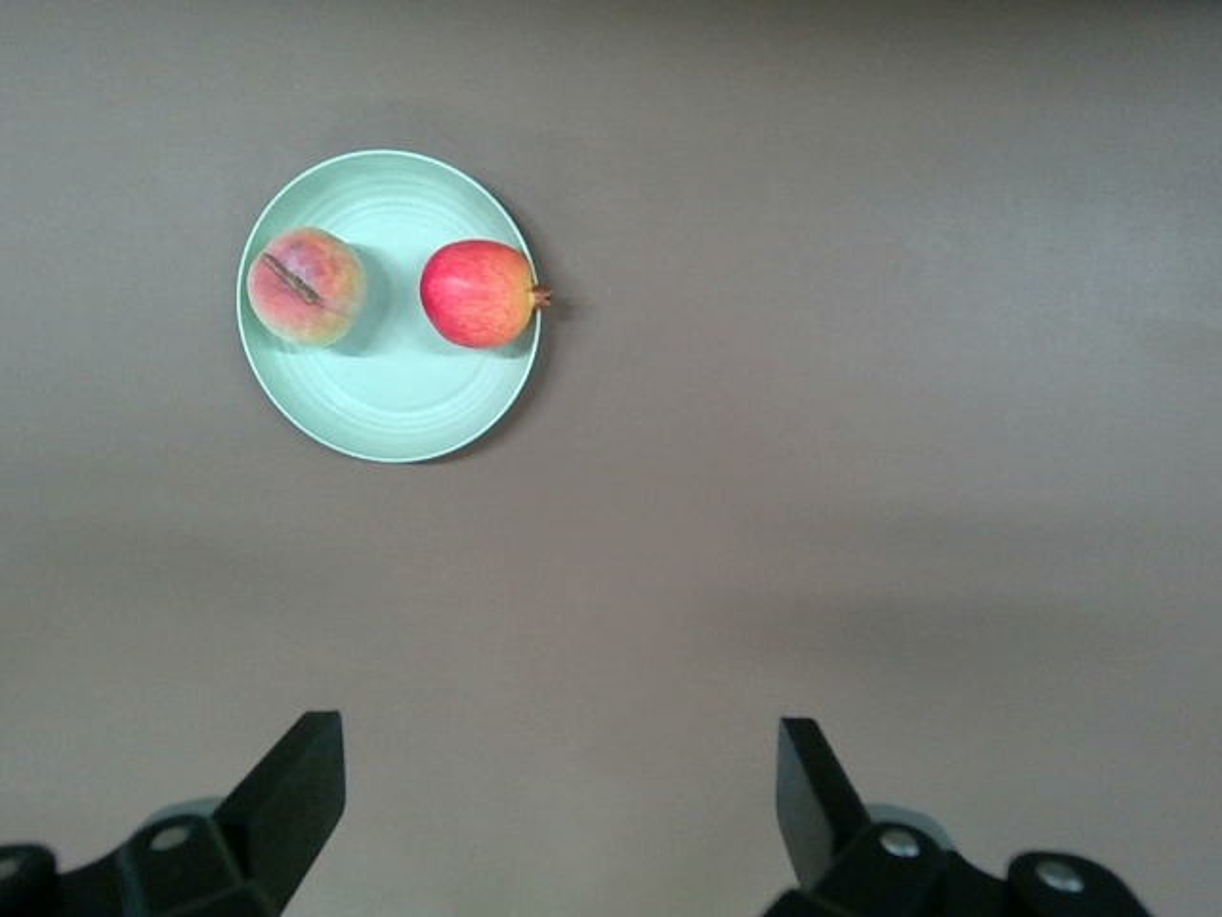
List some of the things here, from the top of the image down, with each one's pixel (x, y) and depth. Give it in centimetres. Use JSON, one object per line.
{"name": "peach", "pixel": [308, 285], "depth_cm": 50.8}
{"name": "mint green plate", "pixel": [394, 390], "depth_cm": 57.4}

